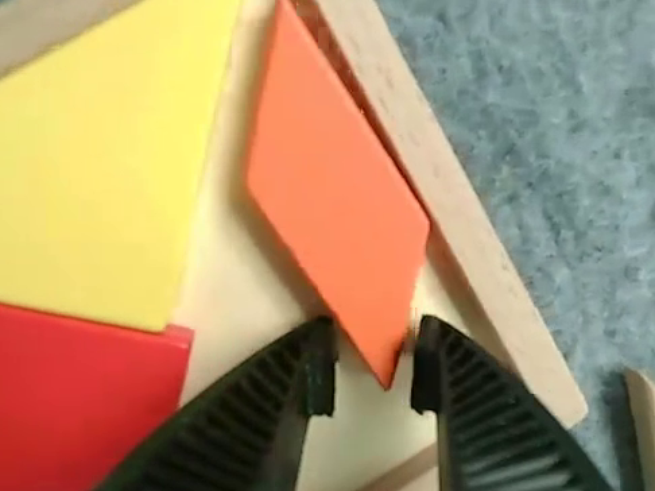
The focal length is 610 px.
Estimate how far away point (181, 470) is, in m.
0.08
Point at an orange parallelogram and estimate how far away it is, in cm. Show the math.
Location: (328, 186)
Opposite edges: (274, 230), (389, 155)
Apparent size = √((389 - 274)² + (230 - 155)²) = 137 px
True size ≈ 2.5 cm
Distance = focal length × true size / apparent size = 610 × 2.5 / 137 = 11.1 cm
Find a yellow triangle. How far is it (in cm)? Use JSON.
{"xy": [80, 181], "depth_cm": 10.2}
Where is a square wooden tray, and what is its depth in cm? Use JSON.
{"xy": [395, 115], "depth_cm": 11.3}
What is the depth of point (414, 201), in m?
0.11
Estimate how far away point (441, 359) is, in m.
0.11
